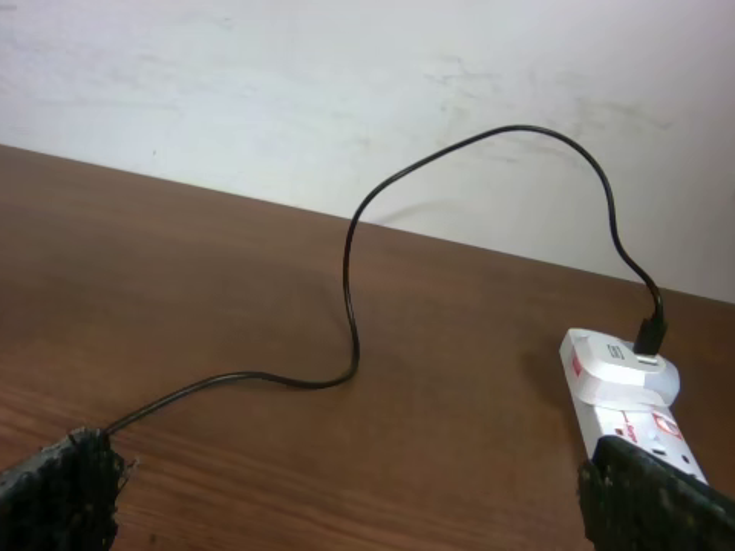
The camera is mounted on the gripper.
Tell me the distance from the viewpoint to the point at column 728, row 297. Give it in mm.

627

Which of the point at column 484, row 345 and the point at column 343, row 365 is the camera farther from?

point at column 484, row 345

Tell me the distance between the camera and the point at column 179, row 71. Give it in mm.

584

The point at column 179, row 71 from the point at column 518, row 436, distance in mm?

540

The point at column 273, row 456 is how far from the point at column 343, row 365 in mm?

103

